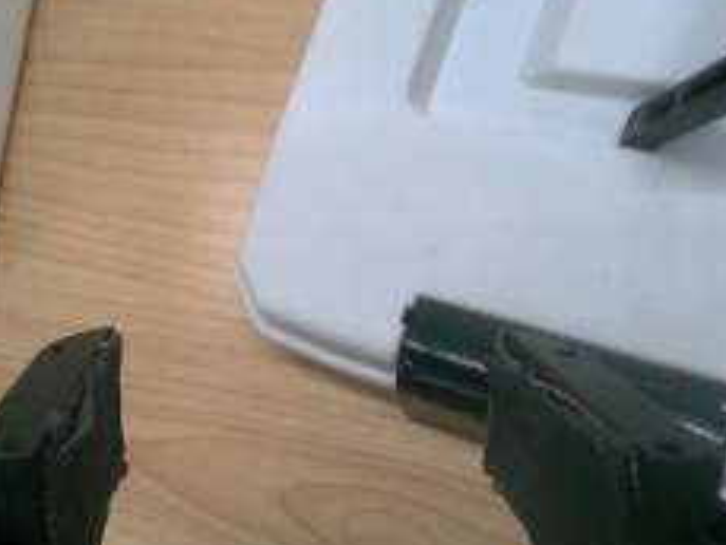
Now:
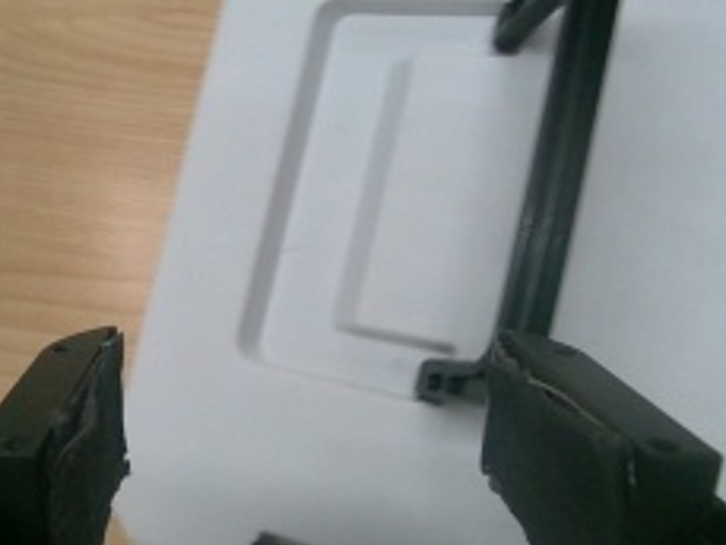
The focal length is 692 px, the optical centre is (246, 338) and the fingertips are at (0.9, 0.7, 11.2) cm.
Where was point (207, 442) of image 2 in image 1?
[362, 201]
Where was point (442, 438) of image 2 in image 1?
[655, 187]
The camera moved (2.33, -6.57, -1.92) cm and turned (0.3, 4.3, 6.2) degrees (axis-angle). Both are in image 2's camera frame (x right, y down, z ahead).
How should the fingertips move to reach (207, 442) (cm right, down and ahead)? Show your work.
Match in image 1: (362, 201)
Lens distortion: small
Without the rotation = (362, 201) rotated by (-0.3, -4.3, -6.2) degrees = (294, 197)
Shift in y = 197 - 442 = -245 px
Pixels from centre = 197 - 338 = -141 px
Depth = (focal length * move down - pixels from centre * move ahead) / shift = (692 * (-6.57) - (-141) * (-1.92)) / (-245) = (-4546.44 - 270.72) / (-245) = -4817.16 / (-245) = 19.7 cm
Right of the camera = (x - centre x) * depth / focal length = (207 - 246) * 19.7 / 692 = -1.1 cm
Down from the camera = (y - centre y) * depth / focal length = (442 - 338) * 19.7 / 692 = 3.0 cm
From the fingertips = (right, down, depth) - fingertips = (-1.1, 3.0, 19.7) - (0.9, 0.7, 11.2) = (-2.0, 2.3, 8.5) cm
Is that point where the fingertips would close? no
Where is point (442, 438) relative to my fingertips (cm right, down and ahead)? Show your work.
Match in image 1: (655, 187)
Lens distortion: small
Without the rotation = (655, 187) rotated by (-0.3, -4.3, -6.2) degrees = (570, 158)
Shift in y = 158 - 438 = -280 px
Pixels from centre = 158 - 338 = -180 px
Depth = (focal length * move down - pixels from centre * move ahead) / shift = (692 * (-6.57) - (-180) * (-1.92)) / (-280) = (-4546.44 - 345.6) / (-280) = -4892.04 / (-280) = 17.5 cm
Right of the camera = (x - centre x) * depth / focal length = (442 - 246) * 17.5 / 692 = 5.0 cm
Down from the camera = (y - centre y) * depth / focal length = (438 - 338) * 17.5 / 692 = 2.5 cm
From the fingertips = (right, down, depth) - fingertips = (5.0, 2.5, 17.5) - (0.9, 0.7, 11.2) = (4.1, 1.8, 6.3) cm
Is that point where the fingertips would close? no
